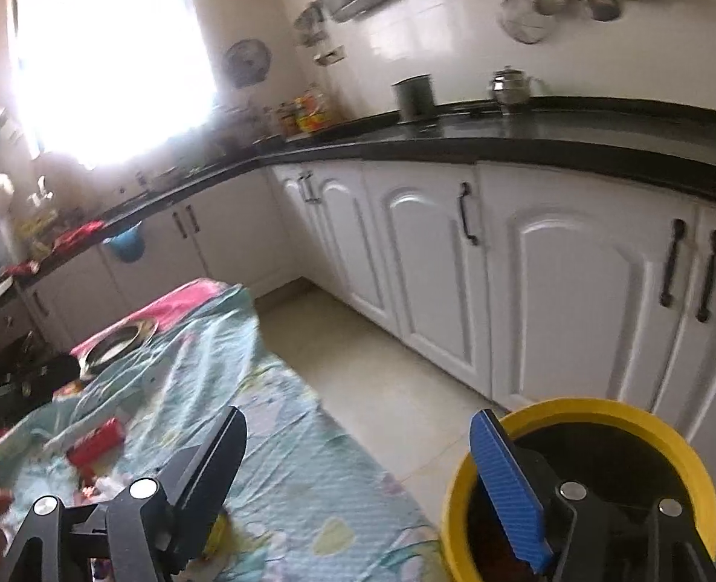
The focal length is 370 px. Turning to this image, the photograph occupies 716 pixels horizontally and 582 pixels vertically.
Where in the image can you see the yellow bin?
(688,468)

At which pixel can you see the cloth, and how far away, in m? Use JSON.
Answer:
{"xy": [313, 504], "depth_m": 0.264}

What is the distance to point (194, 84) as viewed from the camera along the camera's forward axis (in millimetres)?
1770

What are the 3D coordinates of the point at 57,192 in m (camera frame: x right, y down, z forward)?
(-1.678, -0.597, 1.519)

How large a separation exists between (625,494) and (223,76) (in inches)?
94.46

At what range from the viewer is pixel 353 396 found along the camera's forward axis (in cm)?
118.9

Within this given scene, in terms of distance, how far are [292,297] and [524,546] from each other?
1.860 meters

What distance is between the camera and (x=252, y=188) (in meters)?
1.610

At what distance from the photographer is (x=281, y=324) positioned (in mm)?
1703

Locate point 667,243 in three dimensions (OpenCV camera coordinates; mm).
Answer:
(402, -73, 356)

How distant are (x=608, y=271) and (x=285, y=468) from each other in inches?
20.00

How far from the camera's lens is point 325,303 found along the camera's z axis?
1.780 m

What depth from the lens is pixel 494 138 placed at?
0.523 meters

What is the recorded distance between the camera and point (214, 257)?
1.610 metres

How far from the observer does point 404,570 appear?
20.1cm

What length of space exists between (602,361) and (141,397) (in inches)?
28.81

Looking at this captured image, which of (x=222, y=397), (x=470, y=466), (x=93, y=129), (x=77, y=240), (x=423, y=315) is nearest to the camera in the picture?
(x=470, y=466)

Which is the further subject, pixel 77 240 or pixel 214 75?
pixel 214 75

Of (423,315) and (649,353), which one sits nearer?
(649,353)
